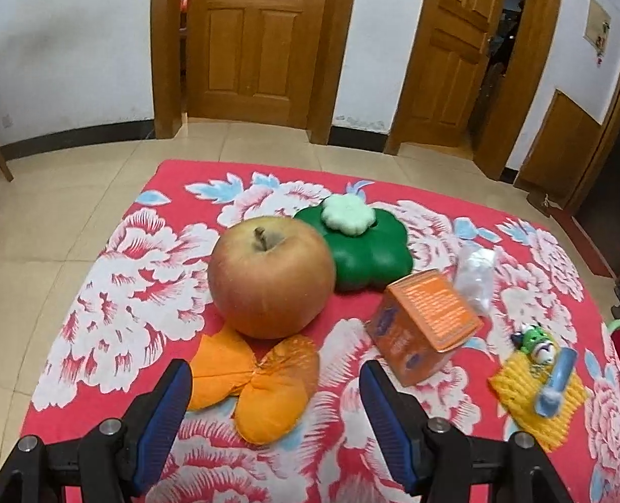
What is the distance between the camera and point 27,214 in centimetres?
98.7

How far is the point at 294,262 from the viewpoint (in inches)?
5.86

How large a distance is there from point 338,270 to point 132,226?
0.174 m

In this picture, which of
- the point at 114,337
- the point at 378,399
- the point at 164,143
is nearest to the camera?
the point at 378,399

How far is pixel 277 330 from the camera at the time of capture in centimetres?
15.5

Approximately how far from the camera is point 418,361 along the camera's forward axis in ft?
0.506

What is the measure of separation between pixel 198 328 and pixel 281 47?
183.0 centimetres

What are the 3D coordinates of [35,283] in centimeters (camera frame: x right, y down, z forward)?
(-93.8, 8.3, 75.7)

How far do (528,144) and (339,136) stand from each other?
1.471m

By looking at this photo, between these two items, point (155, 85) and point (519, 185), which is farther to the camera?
point (519, 185)

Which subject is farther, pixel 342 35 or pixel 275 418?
pixel 342 35

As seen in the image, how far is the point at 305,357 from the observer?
0.482ft

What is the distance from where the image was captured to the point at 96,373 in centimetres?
13.7

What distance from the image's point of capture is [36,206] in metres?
1.035

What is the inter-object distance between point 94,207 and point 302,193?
1.193 meters

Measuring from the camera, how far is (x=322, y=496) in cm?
11.6

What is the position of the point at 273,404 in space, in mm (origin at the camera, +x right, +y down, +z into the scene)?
(-16, 68, 127)

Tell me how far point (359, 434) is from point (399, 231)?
0.509 feet

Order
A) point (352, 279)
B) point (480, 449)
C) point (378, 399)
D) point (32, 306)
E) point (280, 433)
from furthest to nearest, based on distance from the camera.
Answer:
1. point (32, 306)
2. point (352, 279)
3. point (280, 433)
4. point (378, 399)
5. point (480, 449)

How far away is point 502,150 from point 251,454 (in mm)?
2412

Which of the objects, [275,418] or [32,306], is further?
[32,306]

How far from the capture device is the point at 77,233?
3.140 feet

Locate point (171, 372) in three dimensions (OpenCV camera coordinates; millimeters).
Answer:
(-48, 42, 95)
